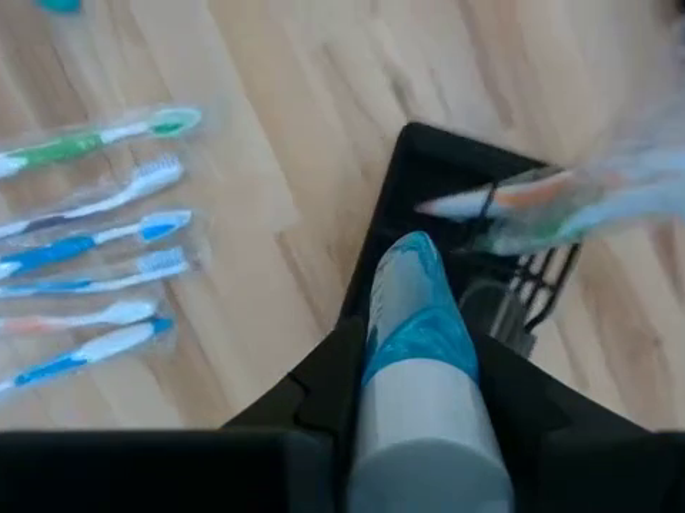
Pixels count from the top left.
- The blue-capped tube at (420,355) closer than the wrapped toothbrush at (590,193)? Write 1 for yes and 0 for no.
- 1
